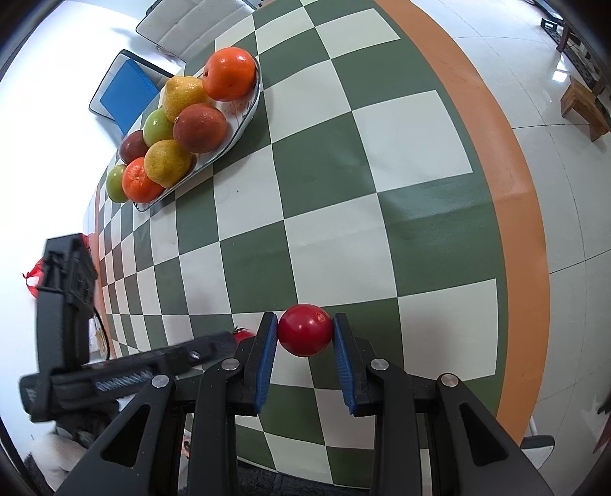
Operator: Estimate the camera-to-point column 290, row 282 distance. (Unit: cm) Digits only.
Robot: 21
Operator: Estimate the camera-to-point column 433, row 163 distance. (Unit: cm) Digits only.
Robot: 15
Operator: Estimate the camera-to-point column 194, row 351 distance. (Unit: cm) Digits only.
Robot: 12
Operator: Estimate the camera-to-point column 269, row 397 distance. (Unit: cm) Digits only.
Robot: 22
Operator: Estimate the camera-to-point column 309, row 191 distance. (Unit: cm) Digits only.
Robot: 19
